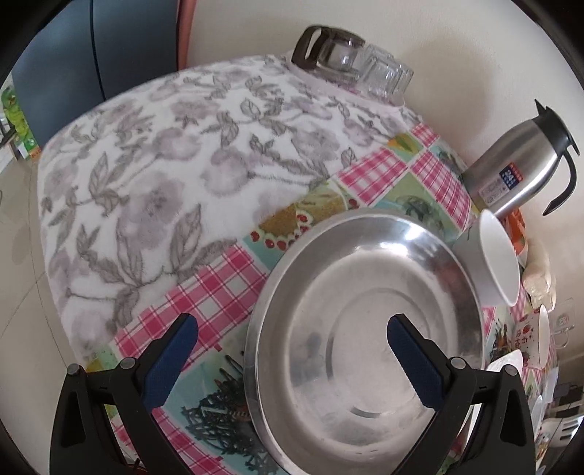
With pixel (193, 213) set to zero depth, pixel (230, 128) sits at five centimetres.
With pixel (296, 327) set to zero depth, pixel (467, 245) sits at four centimetres.
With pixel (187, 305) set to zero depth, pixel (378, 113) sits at nineteen centimetres.
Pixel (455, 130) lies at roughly thirty-six centimetres from the camera.
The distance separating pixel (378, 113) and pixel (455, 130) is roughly twenty-four centimetres.
